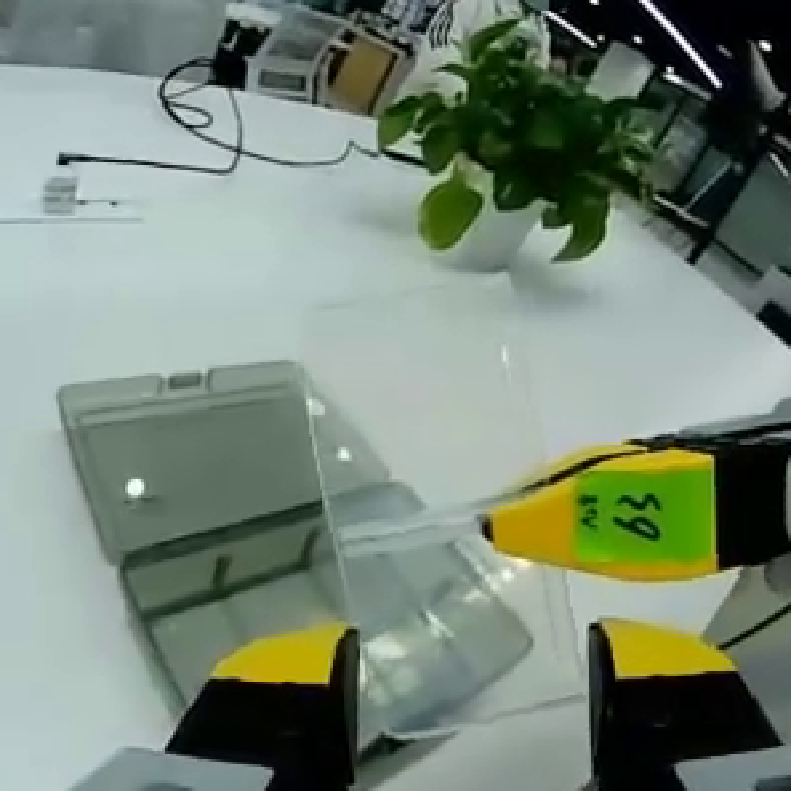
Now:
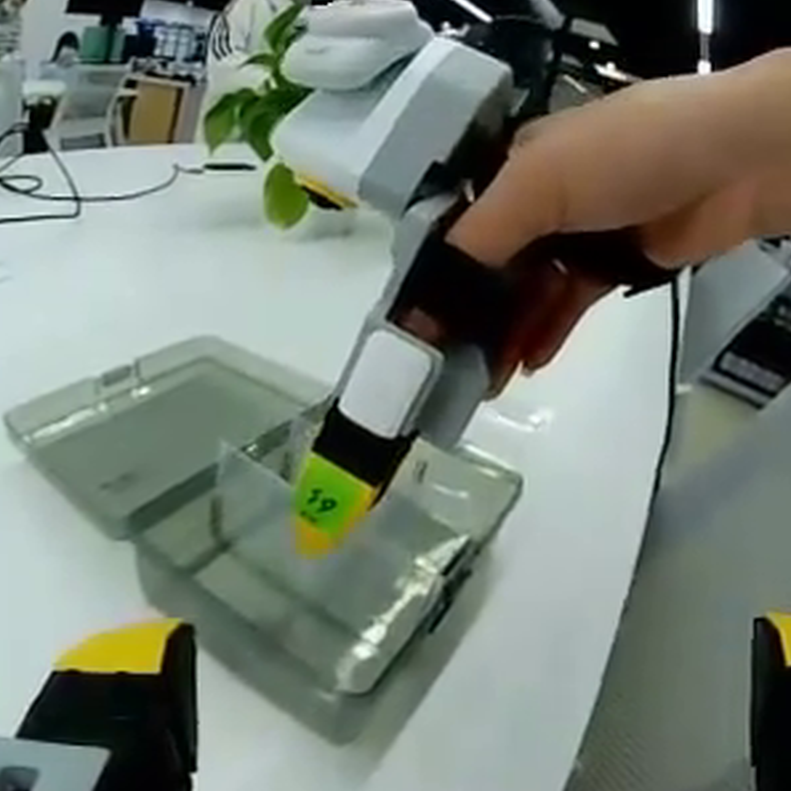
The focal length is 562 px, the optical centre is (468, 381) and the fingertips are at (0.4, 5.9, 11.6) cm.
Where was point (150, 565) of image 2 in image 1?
[123, 600]
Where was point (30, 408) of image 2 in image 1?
[88, 389]
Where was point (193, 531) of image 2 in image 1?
[182, 574]
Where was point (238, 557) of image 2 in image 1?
[228, 612]
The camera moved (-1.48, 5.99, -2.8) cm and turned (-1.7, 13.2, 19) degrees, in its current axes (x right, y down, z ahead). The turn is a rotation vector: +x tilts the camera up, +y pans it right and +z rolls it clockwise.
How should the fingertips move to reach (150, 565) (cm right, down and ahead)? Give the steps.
Match in image 1: (123, 600)
Lens distortion: too large to triangulate
Depth ≈ 18.0 cm
Right of the camera ≈ -12.0 cm
Down from the camera ≈ 7.0 cm
Offset = (right, down, depth) - fingertips = (-12.0, 7.0, 18.0) - (0.4, 5.9, 11.6) = (-12.4, 1.1, 6.4) cm
Would the fingertips close on that exact spot? no
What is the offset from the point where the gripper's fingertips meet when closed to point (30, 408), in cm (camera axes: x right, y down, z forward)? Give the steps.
Match in image 1: (88, 389)
Lens distortion: too large to triangulate
Depth ≈ 23.4 cm
Right of the camera ≈ -23.5 cm
Down from the camera ≈ 1.5 cm
Offset = (right, down, depth) - fingertips = (-23.5, 1.5, 23.4) - (0.4, 5.9, 11.6) = (-23.9, -4.4, 11.8) cm
Would the fingertips close on that exact spot? no
